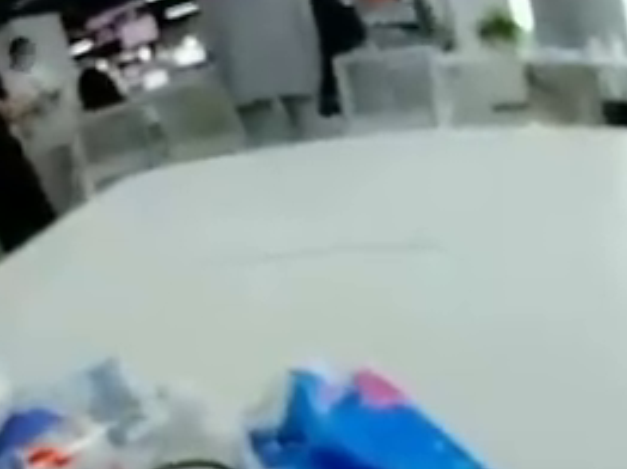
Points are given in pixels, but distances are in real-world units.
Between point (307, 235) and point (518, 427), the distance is 370 mm.
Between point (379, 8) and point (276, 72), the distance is 3548 mm.
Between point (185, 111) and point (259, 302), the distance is 2225 mm.
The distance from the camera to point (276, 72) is 2130 mm.
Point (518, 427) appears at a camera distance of 271 mm.
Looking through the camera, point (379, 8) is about 5075 mm away.
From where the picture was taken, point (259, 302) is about 463 mm away.
